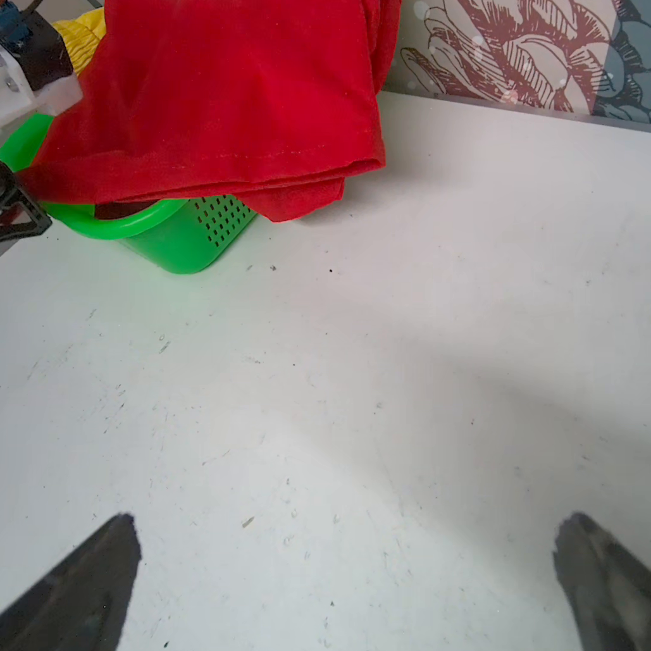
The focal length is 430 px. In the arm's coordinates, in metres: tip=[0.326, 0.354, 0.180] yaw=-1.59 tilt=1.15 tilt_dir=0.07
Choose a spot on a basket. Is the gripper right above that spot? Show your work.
Basket: pixel (171, 252)
Spot straight below the gripper: (407, 603)
Gap right in the picture ≈ -0.177 m
Gap up in the picture ≈ 0.234 m
Picture right, in the arm's axes = (cos(yaw), sin(yaw)) = (cos(-1.59), sin(-1.59)) = (-0.019, -1.000)
Picture up, in the arm's axes = (-sin(yaw), cos(yaw)) = (1.000, -0.019)
Move = gap right × picture right + gap up × picture up = -0.177 × (-0.019, -1.000) + 0.234 × (1.000, -0.019) = (0.237, 0.173) m
Goal = tip + move = (0.326, 0.354) + (0.237, 0.173) = (0.563, 0.527) m
Distance to move = √(0.237² + 0.173²) = 0.293 m
Lined up (within 0.02 m)? 0.293 ≥ 0.02, so no
